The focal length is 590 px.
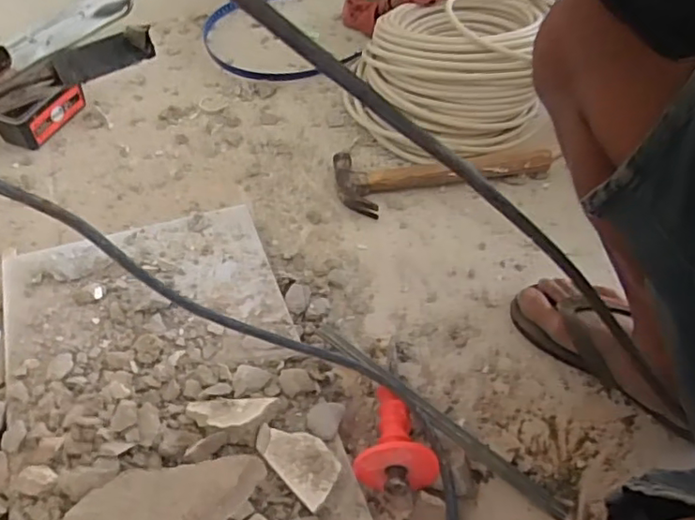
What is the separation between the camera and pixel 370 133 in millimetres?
880

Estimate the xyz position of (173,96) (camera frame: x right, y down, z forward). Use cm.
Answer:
(-28.2, -26.6, 95.6)

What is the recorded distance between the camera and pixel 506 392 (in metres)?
0.64

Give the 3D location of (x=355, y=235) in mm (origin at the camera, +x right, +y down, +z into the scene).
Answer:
(10, -32, 777)

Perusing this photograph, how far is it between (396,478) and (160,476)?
0.20 m

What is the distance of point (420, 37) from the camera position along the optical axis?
85.0 centimetres

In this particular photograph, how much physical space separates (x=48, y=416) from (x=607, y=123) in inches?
21.60

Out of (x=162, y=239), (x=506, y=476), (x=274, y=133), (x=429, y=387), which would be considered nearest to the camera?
(x=506, y=476)

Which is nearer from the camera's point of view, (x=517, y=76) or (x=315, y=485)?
(x=315, y=485)

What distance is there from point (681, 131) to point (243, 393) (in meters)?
0.44

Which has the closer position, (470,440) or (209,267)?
(470,440)

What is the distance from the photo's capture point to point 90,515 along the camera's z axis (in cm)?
45.9

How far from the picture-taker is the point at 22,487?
50.6 cm

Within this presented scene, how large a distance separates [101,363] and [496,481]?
0.41 m

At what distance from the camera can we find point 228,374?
1.975 ft

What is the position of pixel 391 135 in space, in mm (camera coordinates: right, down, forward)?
(64, -181, 861)

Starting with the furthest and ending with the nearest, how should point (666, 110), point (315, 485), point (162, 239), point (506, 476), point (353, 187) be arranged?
point (353, 187)
point (162, 239)
point (506, 476)
point (315, 485)
point (666, 110)

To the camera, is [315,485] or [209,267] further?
[209,267]

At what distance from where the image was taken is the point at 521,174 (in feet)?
2.74

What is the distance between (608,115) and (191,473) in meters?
0.42

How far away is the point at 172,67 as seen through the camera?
100.6cm

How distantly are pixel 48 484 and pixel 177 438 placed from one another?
0.11 meters

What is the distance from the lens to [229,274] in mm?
693
